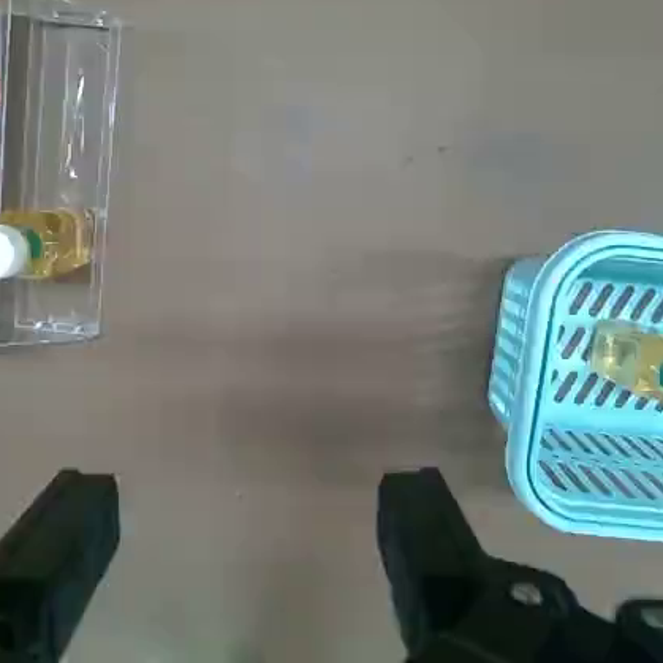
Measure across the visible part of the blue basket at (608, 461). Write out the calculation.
Actual size ≈ 22.9 cm
Edge pixels: (634, 537), (661, 238)
Apparent size = √((661 - 634)² + (537 - 238)²) = 300 px
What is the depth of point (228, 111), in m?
0.60
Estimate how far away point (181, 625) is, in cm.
67.7
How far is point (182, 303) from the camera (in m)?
0.63
